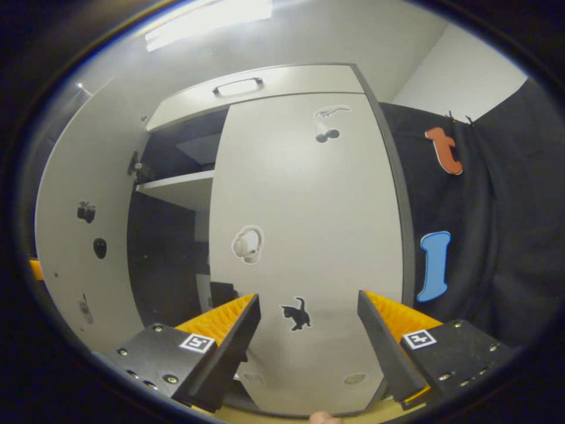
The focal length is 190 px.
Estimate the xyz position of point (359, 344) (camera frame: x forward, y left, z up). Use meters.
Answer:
(0.176, -0.095, -0.201)

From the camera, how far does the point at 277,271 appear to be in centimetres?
21.2

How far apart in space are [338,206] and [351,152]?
90mm

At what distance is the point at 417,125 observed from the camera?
598mm

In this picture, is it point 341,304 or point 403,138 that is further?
point 403,138

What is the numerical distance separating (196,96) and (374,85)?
201.7cm

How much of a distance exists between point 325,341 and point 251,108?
1.383 feet

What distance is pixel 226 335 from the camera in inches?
3.27

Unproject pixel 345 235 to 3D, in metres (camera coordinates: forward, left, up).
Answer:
(0.210, -0.074, -0.031)

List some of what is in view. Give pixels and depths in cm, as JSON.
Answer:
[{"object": "bare shelf", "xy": [179, 188], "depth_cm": 36.4}]

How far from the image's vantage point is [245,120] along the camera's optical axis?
27.6 cm

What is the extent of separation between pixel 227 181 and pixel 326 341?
275mm

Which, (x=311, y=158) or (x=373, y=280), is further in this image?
(x=311, y=158)

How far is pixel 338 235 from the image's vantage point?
21.1cm

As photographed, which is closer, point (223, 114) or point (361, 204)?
point (361, 204)

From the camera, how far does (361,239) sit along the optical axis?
206mm

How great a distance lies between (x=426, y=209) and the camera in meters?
0.543

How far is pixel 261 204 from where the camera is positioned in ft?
0.763
